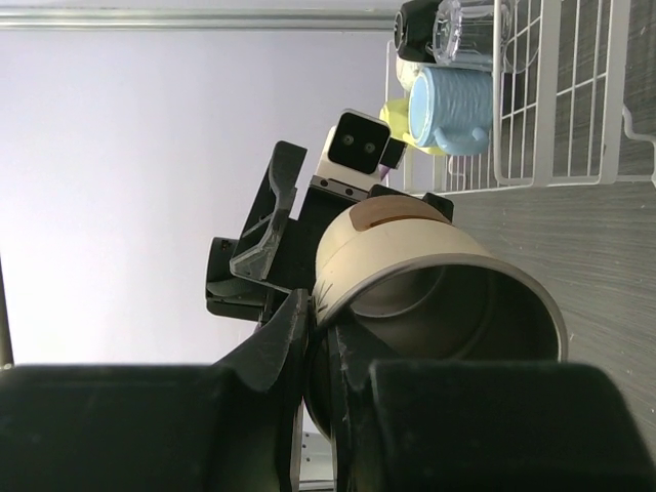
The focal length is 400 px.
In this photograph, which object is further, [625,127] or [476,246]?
[625,127]

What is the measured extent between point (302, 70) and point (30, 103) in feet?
1.808

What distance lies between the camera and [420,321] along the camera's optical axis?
0.167 meters

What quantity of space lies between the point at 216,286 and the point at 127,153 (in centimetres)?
62.6

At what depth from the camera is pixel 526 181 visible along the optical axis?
1.042ft

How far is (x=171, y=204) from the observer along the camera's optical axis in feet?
2.760

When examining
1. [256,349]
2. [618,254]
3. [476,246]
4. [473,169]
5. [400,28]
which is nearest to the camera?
[256,349]

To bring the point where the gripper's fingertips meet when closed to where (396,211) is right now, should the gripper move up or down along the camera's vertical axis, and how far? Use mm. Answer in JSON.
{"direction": "up", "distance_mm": 32}

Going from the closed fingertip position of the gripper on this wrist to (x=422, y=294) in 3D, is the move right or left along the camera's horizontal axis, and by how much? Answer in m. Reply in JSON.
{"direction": "right", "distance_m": 0.044}

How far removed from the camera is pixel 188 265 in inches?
33.90

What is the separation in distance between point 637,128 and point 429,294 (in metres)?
0.311

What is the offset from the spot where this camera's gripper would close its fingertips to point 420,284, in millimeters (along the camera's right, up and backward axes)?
(43, 4, -19)

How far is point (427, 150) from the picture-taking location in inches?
23.38

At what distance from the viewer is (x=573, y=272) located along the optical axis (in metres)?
0.429

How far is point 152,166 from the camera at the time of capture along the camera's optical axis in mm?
828

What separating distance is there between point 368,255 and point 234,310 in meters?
0.264

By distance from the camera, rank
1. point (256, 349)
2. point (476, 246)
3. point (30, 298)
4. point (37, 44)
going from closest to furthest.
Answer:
point (256, 349), point (476, 246), point (37, 44), point (30, 298)

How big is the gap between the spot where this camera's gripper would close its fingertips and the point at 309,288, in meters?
0.105

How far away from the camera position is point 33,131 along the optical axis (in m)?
0.806

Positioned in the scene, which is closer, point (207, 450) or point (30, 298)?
point (207, 450)

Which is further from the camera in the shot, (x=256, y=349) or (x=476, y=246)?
(x=476, y=246)

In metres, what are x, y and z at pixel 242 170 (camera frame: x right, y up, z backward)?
(-0.167, 0.167, -0.840)

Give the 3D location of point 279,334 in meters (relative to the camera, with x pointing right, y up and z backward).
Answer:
(-0.011, -0.021, -0.099)

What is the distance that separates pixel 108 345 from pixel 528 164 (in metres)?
0.879

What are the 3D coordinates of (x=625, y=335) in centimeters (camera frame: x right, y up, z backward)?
(27.5, -7.7, -36.0)

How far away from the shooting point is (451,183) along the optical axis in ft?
2.403

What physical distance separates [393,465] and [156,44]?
93.9 cm
